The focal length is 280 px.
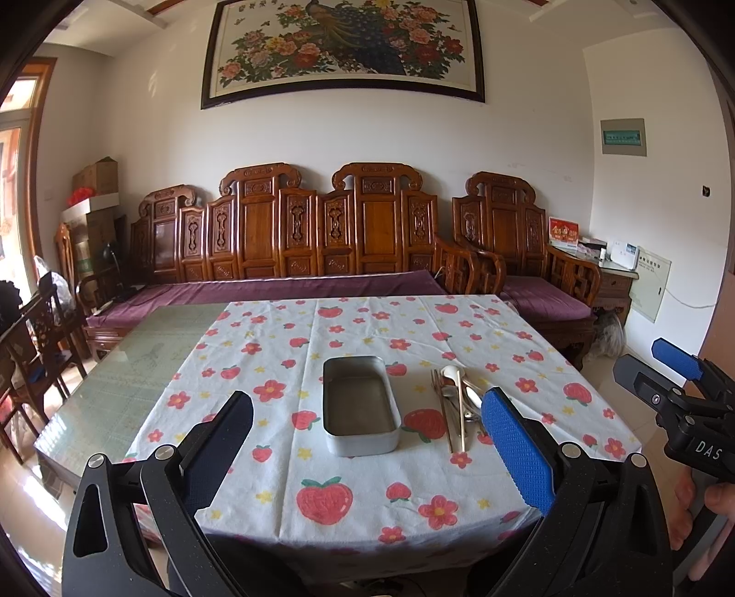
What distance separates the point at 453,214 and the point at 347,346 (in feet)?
4.068

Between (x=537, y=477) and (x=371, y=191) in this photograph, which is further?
(x=371, y=191)

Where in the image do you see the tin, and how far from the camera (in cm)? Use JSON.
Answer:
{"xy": [359, 404], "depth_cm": 52.0}

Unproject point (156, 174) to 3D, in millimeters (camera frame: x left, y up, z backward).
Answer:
(1444, 948, -1366)

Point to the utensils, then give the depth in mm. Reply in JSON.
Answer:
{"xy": [453, 409], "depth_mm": 503}

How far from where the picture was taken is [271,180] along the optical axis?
4.775 ft

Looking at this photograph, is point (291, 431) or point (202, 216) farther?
point (202, 216)

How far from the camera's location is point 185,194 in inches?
56.03

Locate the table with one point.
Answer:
[115, 400]

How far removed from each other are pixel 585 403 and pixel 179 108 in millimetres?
2451

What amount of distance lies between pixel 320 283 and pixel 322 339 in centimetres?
76.2

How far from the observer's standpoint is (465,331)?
77.7 centimetres

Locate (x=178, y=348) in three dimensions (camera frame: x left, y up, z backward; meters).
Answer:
(0.535, -0.103, -0.671)

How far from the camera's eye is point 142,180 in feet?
4.462

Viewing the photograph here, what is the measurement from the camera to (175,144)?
130.4 cm

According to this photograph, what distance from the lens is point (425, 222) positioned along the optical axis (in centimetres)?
156.7

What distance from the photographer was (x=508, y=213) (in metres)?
1.565

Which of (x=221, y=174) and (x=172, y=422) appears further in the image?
(x=221, y=174)

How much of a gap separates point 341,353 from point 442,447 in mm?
344

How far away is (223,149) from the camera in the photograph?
1373mm
